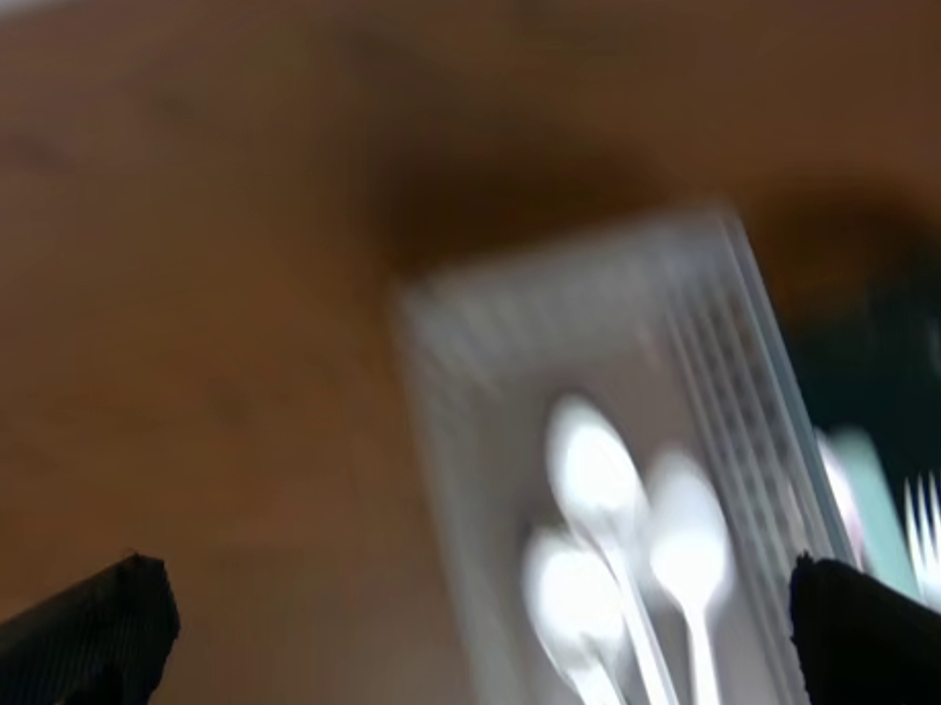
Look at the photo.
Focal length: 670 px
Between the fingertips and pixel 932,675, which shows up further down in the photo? In the photo, pixel 932,675 appears further down.
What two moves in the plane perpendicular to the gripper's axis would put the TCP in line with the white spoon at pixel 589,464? The gripper should go 2.2 in right and 4.4 in down.
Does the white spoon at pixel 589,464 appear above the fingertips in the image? Yes.
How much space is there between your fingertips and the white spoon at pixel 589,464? It's 9.1 in.
